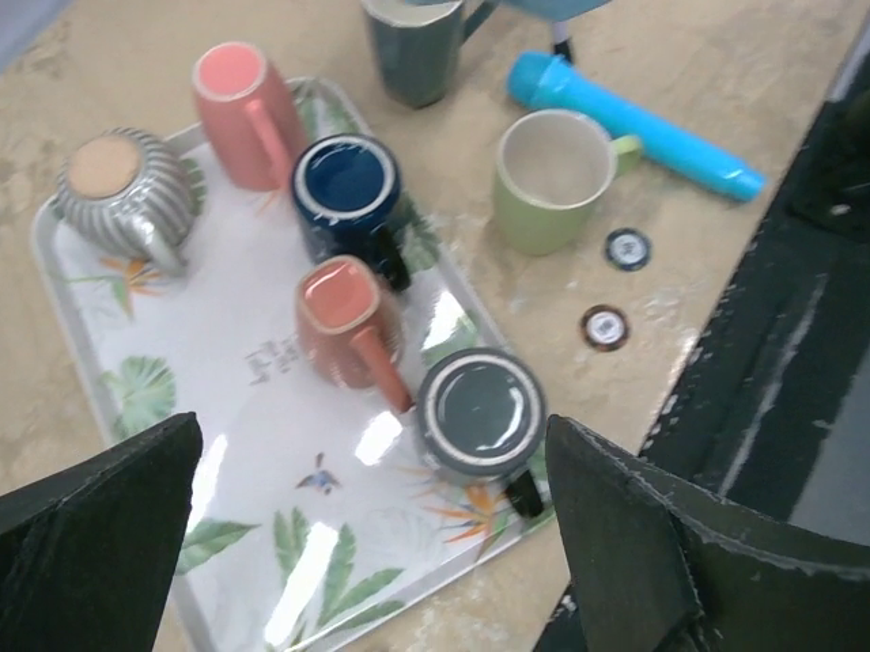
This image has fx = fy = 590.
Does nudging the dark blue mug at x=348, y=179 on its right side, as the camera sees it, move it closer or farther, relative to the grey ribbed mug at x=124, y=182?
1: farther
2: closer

2

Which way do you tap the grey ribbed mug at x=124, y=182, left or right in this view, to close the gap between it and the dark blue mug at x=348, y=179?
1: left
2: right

2

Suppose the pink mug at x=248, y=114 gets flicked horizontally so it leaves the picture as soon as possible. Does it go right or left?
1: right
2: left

2

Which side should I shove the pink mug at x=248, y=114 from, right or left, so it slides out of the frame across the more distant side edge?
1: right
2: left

2

